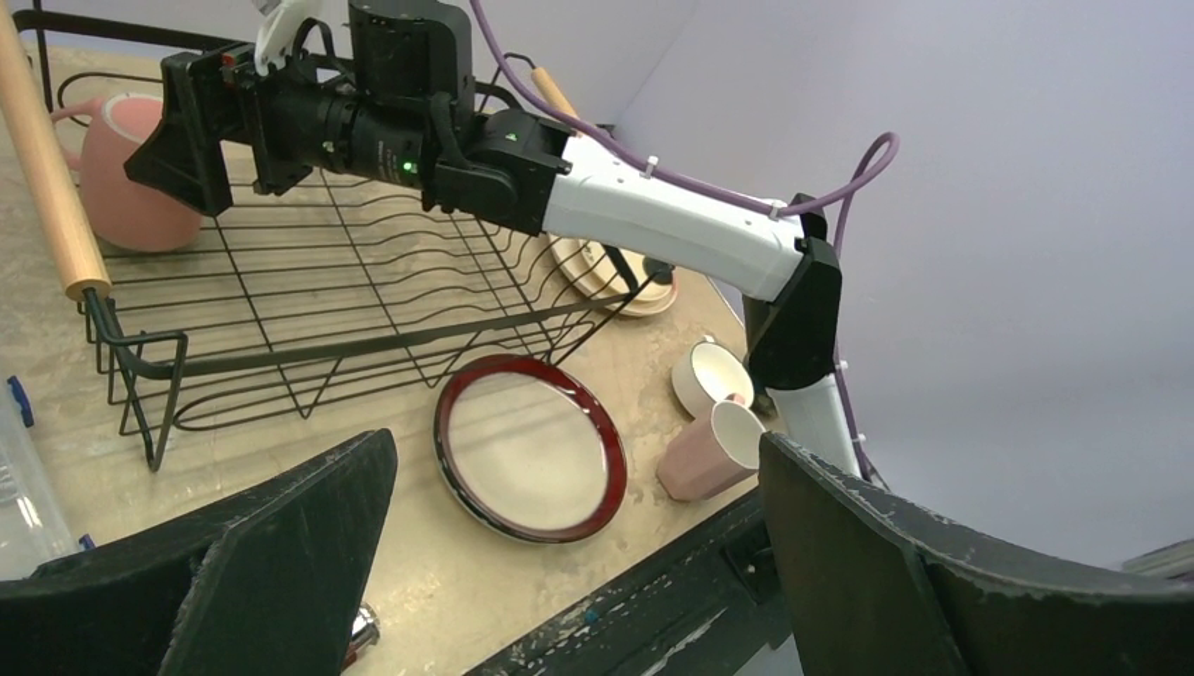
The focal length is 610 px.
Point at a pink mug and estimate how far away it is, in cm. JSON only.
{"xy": [138, 217], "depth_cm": 48.1}
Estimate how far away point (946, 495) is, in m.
0.87
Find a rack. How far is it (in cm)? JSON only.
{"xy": [337, 295], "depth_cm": 59.5}
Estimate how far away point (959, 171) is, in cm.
80.1
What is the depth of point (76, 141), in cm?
54.7
